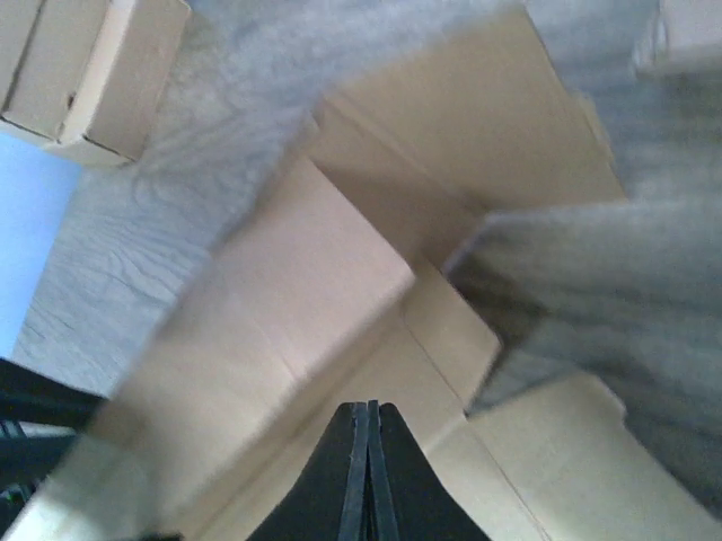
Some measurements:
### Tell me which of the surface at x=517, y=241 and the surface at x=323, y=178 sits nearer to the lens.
the surface at x=323, y=178

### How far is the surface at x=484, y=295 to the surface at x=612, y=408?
about 0.056 m

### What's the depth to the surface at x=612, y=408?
about 0.131 m

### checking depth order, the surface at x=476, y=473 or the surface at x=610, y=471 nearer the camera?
the surface at x=610, y=471

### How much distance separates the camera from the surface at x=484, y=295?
about 0.167 m

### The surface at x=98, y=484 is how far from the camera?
about 0.142 m

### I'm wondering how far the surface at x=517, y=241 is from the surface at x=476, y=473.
about 0.084 m

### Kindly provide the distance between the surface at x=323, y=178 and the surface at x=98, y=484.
about 0.124 m

